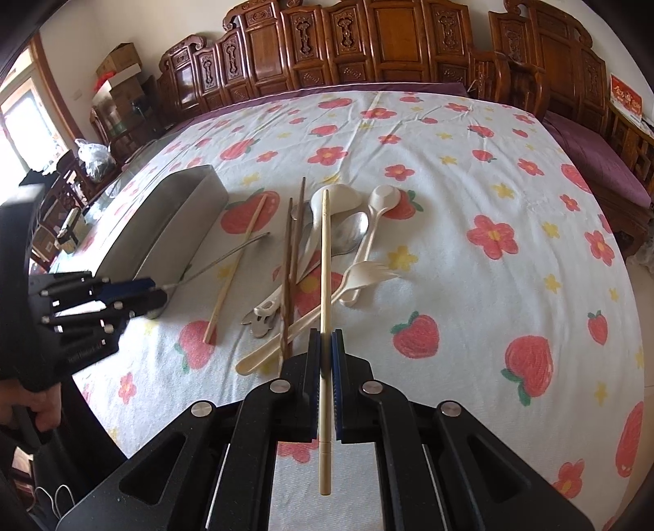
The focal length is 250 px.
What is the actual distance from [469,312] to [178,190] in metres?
0.418

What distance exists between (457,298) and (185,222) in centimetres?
28.3

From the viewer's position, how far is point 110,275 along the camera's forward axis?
24.5 cm

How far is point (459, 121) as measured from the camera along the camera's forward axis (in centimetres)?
34.6

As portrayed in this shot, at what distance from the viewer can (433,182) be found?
258 millimetres

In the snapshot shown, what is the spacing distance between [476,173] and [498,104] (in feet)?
1.280

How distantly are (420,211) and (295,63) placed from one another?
1.293 m

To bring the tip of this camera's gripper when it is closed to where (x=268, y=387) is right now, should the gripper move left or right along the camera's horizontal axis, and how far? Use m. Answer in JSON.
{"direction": "left", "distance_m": 0.020}

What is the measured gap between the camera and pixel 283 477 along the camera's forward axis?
5.08 inches

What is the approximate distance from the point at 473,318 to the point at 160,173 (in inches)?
26.71

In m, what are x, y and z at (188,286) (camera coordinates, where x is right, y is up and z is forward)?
(-0.149, -0.011, 0.245)

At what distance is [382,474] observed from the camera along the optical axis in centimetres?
4.8

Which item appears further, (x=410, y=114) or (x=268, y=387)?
(x=410, y=114)

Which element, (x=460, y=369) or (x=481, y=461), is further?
(x=460, y=369)

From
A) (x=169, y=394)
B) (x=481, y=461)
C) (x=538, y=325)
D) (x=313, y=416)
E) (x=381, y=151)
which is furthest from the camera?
(x=381, y=151)

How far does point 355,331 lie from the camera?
0.182m

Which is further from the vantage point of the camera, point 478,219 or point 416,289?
point 478,219

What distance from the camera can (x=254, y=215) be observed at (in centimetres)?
27.9

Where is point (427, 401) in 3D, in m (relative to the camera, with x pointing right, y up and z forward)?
(0.067, -0.083, 0.142)

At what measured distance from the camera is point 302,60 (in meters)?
0.938

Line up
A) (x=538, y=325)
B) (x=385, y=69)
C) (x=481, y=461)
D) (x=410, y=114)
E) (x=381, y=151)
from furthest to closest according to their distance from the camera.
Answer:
(x=385, y=69), (x=410, y=114), (x=381, y=151), (x=538, y=325), (x=481, y=461)

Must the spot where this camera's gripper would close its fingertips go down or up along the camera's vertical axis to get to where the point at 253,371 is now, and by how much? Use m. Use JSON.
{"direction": "down", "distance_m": 0.036}

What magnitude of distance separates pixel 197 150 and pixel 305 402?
0.623m

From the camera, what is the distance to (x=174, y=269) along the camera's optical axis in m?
0.243

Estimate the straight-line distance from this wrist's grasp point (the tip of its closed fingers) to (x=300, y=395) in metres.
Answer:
0.053

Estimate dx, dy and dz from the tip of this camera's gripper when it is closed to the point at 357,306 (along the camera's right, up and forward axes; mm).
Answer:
(24, 12, 64)

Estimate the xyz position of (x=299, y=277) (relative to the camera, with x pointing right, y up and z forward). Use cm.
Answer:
(-2.2, -0.1, 21.6)
